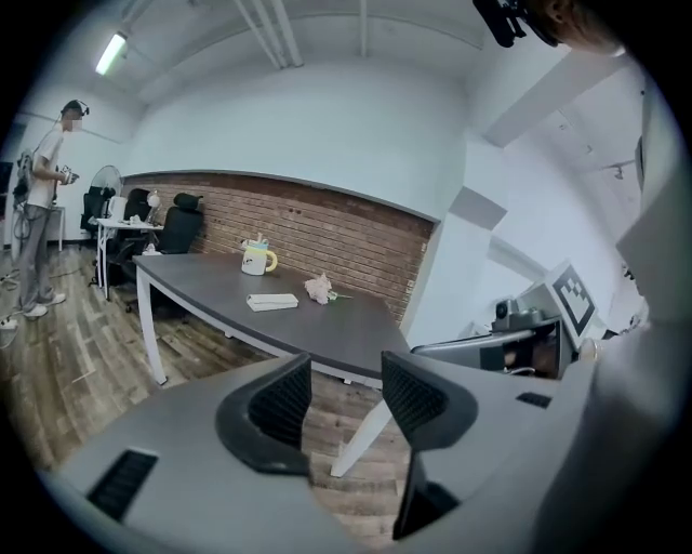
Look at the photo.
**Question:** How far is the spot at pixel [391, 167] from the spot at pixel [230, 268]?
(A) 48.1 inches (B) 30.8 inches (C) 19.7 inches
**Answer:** (A)

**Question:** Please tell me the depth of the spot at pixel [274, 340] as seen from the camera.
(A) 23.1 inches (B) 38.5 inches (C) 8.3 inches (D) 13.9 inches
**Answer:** (D)

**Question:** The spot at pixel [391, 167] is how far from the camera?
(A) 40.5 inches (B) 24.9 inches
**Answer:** (A)

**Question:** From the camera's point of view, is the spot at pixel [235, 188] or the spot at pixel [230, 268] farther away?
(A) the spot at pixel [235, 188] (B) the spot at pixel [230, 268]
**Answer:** (A)

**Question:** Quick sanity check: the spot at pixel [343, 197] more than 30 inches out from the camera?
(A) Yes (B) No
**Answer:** (A)

